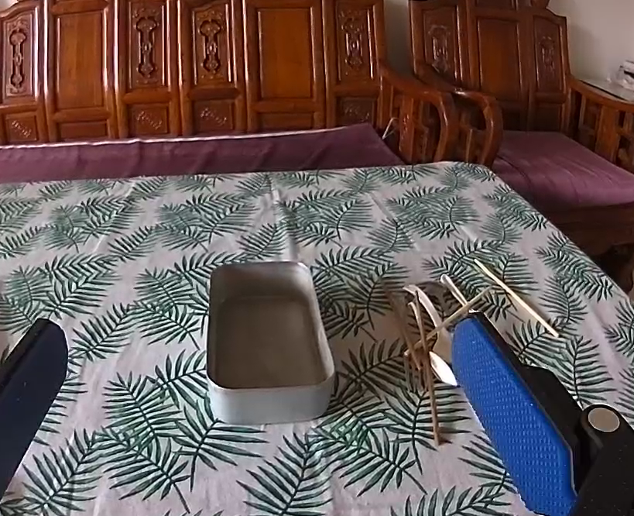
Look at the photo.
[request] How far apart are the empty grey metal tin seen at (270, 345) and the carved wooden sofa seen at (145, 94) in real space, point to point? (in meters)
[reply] 1.2
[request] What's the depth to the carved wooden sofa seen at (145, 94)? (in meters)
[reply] 1.4
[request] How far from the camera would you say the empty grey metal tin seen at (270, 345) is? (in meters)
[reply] 0.5
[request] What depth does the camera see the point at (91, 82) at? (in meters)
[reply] 1.4
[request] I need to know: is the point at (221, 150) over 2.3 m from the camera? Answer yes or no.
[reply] No
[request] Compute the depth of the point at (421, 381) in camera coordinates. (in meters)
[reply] 0.5
